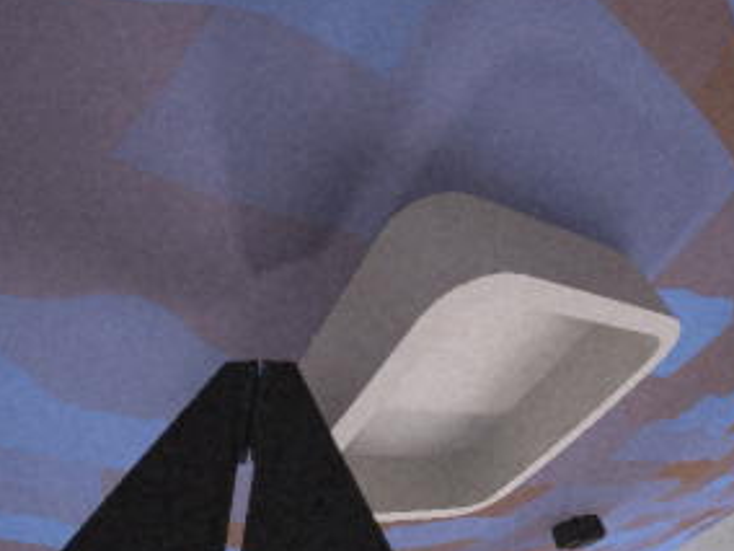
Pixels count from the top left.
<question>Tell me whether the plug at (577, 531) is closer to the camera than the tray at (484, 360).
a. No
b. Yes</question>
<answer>a.</answer>
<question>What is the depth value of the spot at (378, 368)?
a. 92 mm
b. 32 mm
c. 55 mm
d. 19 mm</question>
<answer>a.</answer>
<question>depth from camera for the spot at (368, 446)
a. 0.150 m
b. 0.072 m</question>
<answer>a.</answer>
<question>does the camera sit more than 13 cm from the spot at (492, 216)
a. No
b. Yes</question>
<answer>a.</answer>
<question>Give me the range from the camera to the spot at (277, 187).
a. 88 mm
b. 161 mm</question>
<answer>a.</answer>
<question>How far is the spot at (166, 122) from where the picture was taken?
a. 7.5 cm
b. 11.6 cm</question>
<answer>a.</answer>
